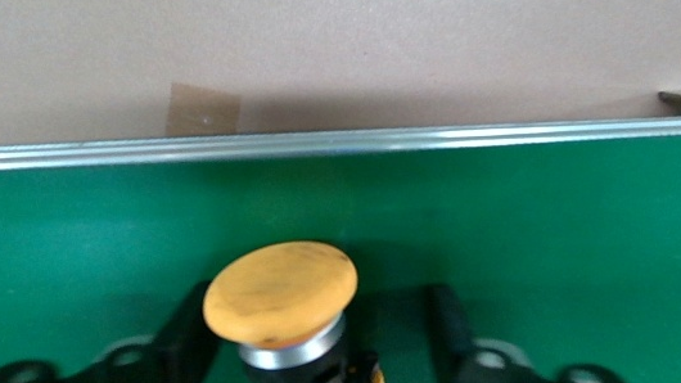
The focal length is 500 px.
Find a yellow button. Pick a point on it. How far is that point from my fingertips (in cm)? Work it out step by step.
Where the fingertips would meet: pixel (327, 309), depth ≈ 16.4 cm
Yellow button: pixel (282, 292), depth ≈ 12.0 cm
Forward = object depth - fingertip depth = 12.0 - 16.4 = -4.4 cm
Right of the fingertips ≈ -0.8 cm
Down from the fingertips ≈ -2.0 cm
Distance = √(forward² + right² + down²) = √((-4.4)² + (-0.8)² + (-2.0)²) = 4.9 cm
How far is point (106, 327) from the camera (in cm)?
14.6
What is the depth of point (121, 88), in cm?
20.5
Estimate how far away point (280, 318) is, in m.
0.112
